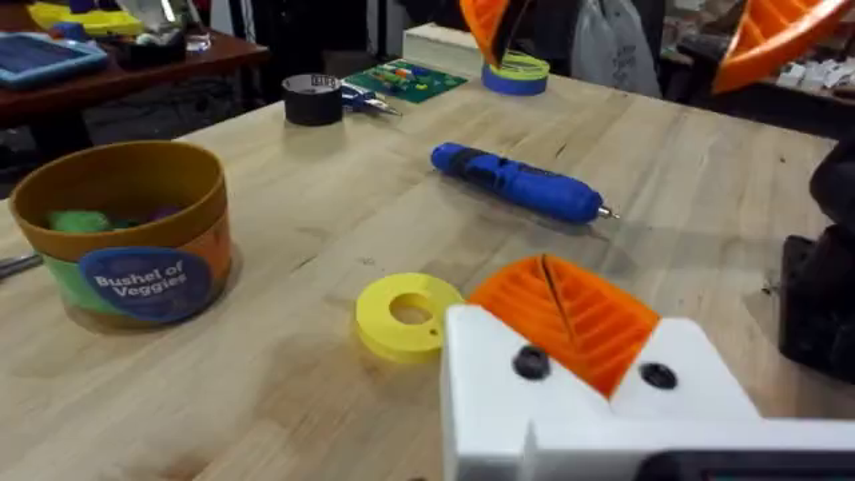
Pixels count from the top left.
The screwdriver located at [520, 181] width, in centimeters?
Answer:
4.5
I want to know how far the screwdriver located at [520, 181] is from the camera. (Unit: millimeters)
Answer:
532
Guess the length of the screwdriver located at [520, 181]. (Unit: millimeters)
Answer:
221
